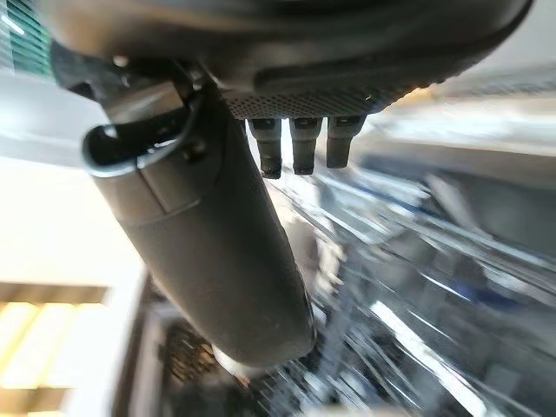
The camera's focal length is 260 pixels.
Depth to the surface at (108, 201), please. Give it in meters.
0.056 metres
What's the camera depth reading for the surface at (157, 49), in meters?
0.043 metres
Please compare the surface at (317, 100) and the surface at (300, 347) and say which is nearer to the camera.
The surface at (317, 100)
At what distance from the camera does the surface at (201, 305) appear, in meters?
0.073 metres
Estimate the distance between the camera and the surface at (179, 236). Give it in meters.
0.059 metres
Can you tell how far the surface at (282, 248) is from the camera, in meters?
0.081 metres
